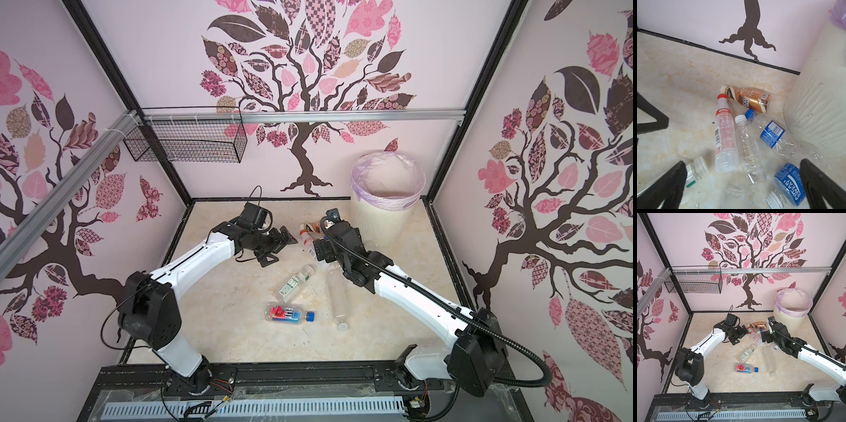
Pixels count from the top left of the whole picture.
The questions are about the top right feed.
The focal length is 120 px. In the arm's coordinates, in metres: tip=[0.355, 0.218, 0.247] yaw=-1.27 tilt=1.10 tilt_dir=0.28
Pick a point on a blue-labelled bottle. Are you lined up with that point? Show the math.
Blue-labelled bottle: pixel (790, 184)
Where the gripper would land if it went straight down: (737, 182)
Error right in the picture ≈ 0.105 m
Error up in the picture ≈ -0.007 m
Picture right, in the arm's axes = (cos(yaw), sin(yaw)) = (cos(-1.27), sin(-1.27)) = (0.296, -0.955)
Picture up, in the arm's axes = (-sin(yaw), cos(yaw)) = (0.955, 0.296)
Move = error right · picture right + error up · picture up = 0.105 · (0.296, -0.955) + (-0.007) · (0.955, 0.296) = (0.024, -0.102) m
Goal = tip + move = (0.355, 0.218) + (0.024, -0.102) = (0.379, 0.116) m
Distance to move = √(0.024² + (-0.102)²) = 0.105 m
Lined up (within 0.02 m)? 0.105 ≥ 0.02, so no
